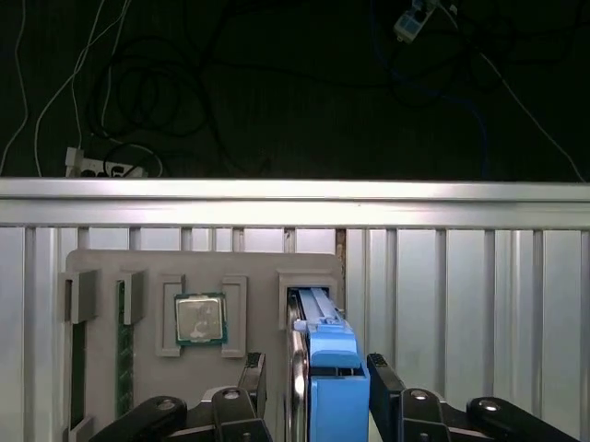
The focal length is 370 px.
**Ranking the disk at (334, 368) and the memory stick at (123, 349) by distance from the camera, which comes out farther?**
The memory stick.

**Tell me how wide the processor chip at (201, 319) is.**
3.6 cm.

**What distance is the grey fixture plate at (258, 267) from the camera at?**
27.5 cm.

